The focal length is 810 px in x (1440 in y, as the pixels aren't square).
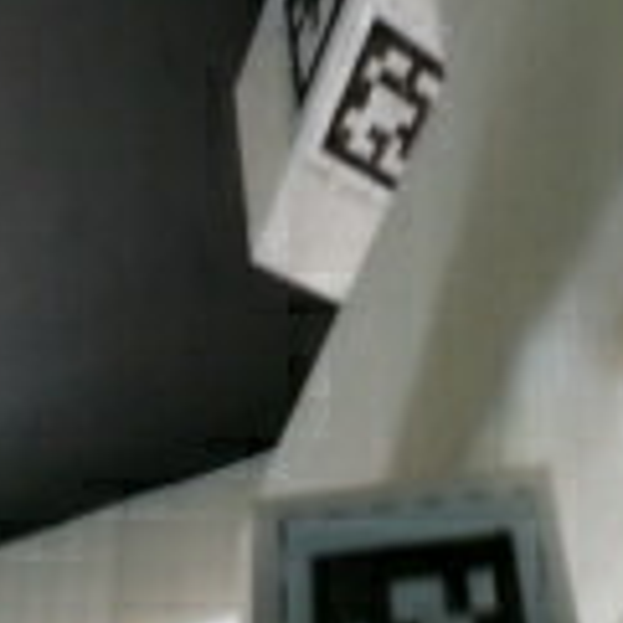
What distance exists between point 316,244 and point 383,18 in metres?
0.033

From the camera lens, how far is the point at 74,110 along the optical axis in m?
0.193

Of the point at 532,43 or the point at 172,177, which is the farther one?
the point at 172,177

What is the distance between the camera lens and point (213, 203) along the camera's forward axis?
206 mm

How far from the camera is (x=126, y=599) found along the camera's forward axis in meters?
0.242

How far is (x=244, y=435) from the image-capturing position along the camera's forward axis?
0.245 m

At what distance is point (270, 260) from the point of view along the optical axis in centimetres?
16.5

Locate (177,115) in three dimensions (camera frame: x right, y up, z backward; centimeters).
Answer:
(-3.1, 2.6, -19.5)

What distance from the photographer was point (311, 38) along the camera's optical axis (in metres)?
0.153

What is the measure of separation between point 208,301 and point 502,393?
136 millimetres

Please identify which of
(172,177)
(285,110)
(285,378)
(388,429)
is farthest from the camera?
(285,378)

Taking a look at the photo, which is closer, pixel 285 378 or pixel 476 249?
pixel 476 249

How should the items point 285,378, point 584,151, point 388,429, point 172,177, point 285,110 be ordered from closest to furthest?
point 584,151 < point 388,429 < point 285,110 < point 172,177 < point 285,378

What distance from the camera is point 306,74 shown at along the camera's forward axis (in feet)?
0.504

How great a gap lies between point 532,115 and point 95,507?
192 millimetres

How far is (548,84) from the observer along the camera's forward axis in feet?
0.304

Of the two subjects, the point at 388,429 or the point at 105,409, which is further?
the point at 105,409

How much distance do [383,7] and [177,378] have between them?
0.366ft

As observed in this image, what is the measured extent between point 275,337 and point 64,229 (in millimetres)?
57

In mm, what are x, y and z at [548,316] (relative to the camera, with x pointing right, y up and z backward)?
(26, 0, -89)

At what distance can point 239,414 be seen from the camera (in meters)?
0.240

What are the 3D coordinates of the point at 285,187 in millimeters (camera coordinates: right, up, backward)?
(-5, 13, -158)

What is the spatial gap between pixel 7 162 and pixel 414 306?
12.4 cm
